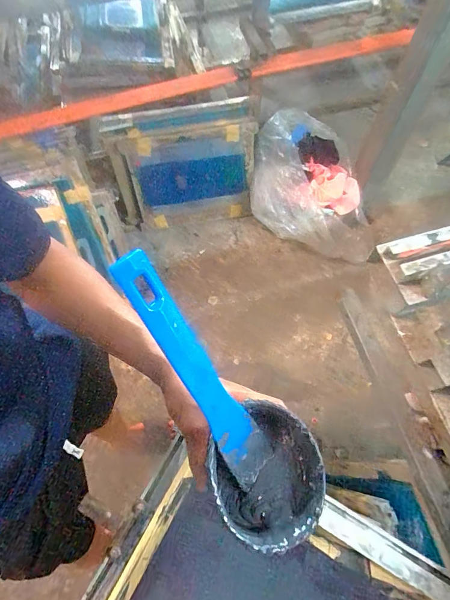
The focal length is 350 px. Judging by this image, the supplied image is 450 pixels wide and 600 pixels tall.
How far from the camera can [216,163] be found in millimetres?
1390

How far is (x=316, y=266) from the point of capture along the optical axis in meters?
1.51

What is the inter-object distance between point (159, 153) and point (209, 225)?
0.35 m

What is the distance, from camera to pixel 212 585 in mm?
503

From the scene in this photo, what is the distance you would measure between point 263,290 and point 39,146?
0.97 meters

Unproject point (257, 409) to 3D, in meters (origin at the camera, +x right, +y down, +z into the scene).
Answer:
(0.032, 0.107, 0.349)

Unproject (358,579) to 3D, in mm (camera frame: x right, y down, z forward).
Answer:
(181, 378, 480)

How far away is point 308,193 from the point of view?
54.53 inches

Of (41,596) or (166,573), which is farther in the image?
(41,596)

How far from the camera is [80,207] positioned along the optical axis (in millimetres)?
1135

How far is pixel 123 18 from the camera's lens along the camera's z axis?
1371 mm

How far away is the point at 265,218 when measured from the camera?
1.46 m

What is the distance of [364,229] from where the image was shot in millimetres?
1610

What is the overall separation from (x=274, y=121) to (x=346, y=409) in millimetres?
1128

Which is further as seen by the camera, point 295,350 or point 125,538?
point 295,350

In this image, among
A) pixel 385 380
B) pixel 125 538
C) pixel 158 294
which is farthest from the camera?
pixel 385 380

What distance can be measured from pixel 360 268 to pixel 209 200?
70.1 cm

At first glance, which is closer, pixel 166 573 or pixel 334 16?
pixel 166 573

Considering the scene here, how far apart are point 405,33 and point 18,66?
1.44 meters

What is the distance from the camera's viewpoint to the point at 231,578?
0.50m

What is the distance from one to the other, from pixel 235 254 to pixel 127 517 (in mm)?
1165

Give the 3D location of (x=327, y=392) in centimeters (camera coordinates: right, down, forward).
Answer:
(37.6, 34.1, 130.1)

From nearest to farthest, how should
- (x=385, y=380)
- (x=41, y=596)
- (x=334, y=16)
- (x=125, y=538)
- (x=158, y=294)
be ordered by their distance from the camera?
1. (x=158, y=294)
2. (x=125, y=538)
3. (x=385, y=380)
4. (x=41, y=596)
5. (x=334, y=16)
